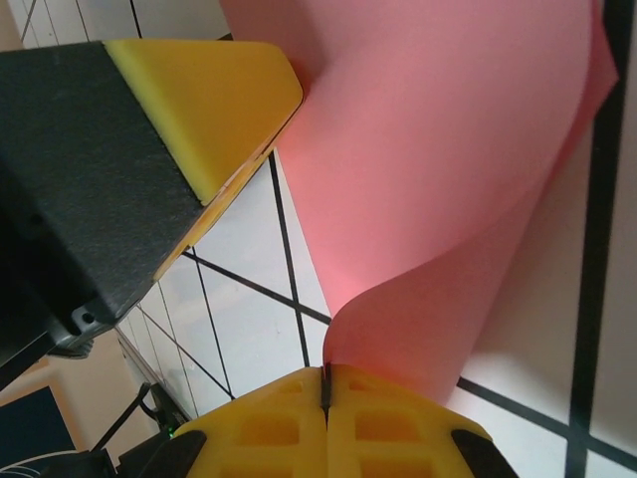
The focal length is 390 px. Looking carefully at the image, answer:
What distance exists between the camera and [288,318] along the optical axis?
167mm

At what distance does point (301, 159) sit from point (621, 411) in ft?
0.33

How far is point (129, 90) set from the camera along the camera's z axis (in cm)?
7.3

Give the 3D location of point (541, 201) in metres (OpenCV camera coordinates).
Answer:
(0.042, -0.008, 0.074)

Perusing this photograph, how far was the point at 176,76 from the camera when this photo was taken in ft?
0.25

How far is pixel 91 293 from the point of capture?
0.276 feet

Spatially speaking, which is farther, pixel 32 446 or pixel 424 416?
pixel 32 446

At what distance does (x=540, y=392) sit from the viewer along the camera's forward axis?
0.284 ft

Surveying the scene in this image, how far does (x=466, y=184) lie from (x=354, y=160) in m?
0.03

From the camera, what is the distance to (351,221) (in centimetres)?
11.5

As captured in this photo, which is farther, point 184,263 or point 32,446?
point 32,446

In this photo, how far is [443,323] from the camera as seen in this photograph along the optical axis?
0.319ft

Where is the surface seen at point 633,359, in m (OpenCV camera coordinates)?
(0.057, 0.021, 0.070)

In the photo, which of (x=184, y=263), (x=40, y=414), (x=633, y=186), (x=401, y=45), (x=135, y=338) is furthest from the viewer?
(x=40, y=414)

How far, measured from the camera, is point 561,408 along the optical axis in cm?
8.4

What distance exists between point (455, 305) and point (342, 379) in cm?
3.3

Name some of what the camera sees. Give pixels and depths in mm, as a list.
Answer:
- sheet [448, 149]: 85 mm

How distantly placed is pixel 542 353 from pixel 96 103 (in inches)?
4.05
